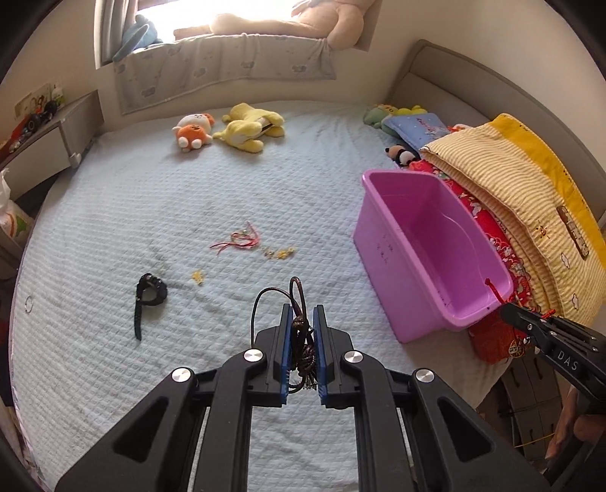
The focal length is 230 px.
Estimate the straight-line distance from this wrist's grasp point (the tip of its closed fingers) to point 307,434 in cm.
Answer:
32.7

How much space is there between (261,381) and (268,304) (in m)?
0.38

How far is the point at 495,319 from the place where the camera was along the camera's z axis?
1.216 feet

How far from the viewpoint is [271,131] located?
2.667 feet

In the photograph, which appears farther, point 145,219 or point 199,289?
point 145,219

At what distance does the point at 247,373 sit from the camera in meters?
0.07

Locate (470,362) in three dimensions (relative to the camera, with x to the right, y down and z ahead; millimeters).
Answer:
(413, 270, 416)

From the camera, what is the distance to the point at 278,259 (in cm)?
51.1

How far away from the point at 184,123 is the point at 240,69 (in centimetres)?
49.1

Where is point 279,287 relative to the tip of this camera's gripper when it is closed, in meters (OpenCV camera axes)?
(-0.049, 0.035, 0.338)

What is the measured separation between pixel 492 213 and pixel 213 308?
0.66 m

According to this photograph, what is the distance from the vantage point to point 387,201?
0.54 meters

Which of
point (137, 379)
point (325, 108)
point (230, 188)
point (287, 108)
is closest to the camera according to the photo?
point (137, 379)

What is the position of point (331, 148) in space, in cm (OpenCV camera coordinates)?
(10.8, -40.9, 84.3)

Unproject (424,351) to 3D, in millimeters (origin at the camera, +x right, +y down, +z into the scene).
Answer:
(266, 216, 428)

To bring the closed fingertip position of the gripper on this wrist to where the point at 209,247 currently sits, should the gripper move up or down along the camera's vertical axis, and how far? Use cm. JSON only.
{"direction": "up", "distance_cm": 4.8}

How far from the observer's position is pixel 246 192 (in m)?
0.62

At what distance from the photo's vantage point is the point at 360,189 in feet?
2.34

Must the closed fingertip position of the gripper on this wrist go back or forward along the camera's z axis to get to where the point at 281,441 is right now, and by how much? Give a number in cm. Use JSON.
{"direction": "forward", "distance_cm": 16.3}

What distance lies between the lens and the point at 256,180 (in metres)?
0.65

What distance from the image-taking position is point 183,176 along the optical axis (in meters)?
0.62

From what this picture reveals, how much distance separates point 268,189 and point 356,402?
629mm

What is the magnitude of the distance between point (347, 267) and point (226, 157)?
53.1 centimetres

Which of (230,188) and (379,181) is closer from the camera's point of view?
(379,181)

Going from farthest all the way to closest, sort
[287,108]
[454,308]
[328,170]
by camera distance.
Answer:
[287,108] > [328,170] > [454,308]

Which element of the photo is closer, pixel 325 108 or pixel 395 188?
pixel 395 188

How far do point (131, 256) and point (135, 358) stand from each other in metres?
0.24
